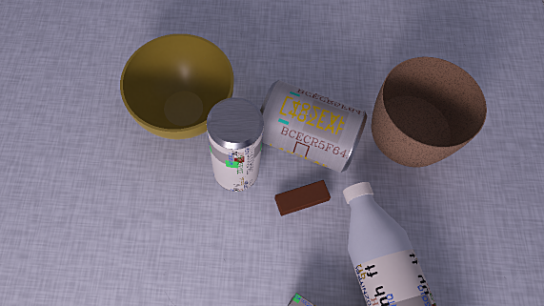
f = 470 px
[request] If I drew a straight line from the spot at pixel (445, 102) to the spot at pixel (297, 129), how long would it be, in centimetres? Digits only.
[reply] 20.0
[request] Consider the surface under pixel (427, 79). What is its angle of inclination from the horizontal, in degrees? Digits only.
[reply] 84
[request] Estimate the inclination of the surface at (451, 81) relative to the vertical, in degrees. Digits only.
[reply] 3
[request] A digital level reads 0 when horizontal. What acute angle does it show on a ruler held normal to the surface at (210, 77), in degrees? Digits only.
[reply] 38
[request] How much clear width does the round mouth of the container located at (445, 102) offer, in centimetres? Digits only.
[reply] 10.8
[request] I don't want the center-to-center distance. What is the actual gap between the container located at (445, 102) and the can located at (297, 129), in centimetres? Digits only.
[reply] 1.1
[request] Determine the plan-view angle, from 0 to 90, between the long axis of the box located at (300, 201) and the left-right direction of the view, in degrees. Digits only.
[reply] 19
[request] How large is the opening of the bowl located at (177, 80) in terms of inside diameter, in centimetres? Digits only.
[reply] 12.1
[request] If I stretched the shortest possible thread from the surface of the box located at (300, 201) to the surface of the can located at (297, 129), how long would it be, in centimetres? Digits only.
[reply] 1.5
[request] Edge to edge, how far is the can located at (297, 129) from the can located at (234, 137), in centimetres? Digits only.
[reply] 0.8
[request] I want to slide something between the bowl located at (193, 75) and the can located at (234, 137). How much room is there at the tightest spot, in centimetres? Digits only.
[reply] 1.5
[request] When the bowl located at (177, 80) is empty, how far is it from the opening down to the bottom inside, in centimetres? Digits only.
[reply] 6.7
